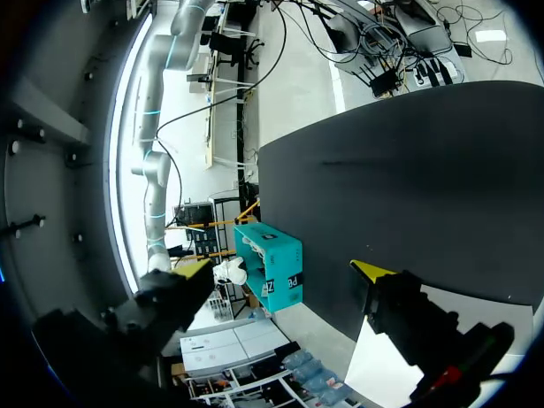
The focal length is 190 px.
Prompt: Looking at this photo, is point 264,349 or point 230,211 farther from where the picture was taken? Answer in a sentence.
Response: Point 230,211 lies farther out.

Prompt: I wonder if point 364,177 is further away from the camera than point 400,118. Yes or no?
Response: Yes

Prompt: Which is more close to camera, point 189,152 or point 268,130? Answer in a sentence.
Response: Point 268,130 is closer to the camera.

Prompt: need distance point 364,177 to point 264,349
Roughly is fine. Tell me briefly.
Response: Roughly 3.2 meters in a straight line.

Prompt: In this picture, how far from the camera is point 287,340? Roughly is fine. Tell me briefly.
Response: Somewhere near 2.6 meters.

Prompt: dist point 287,340 to point 400,118? Roughly is fine. Tell me briefly.
Response: Estimated: 3.4 meters.

